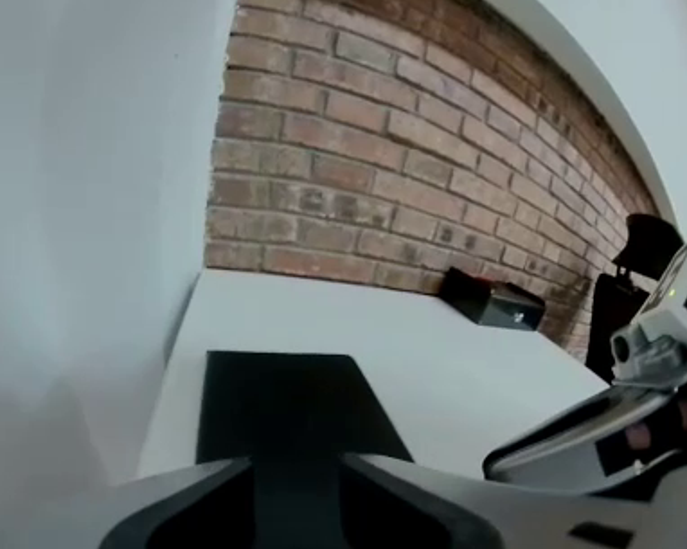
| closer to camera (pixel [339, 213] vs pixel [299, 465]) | pixel [299, 465] |
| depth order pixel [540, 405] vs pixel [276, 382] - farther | pixel [540, 405] |
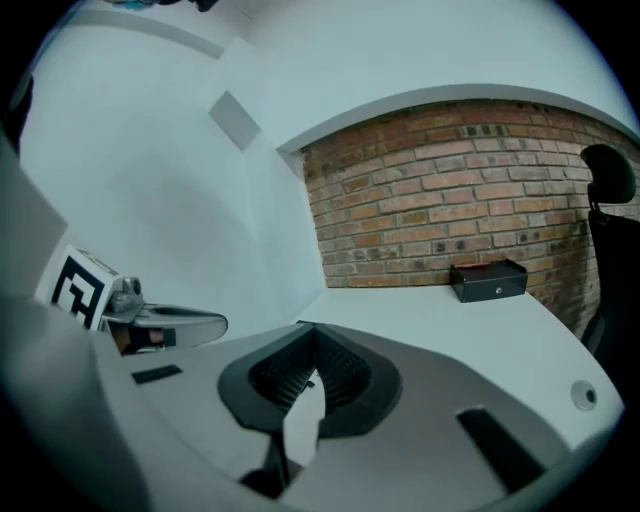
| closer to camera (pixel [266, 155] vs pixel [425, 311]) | pixel [425, 311] |
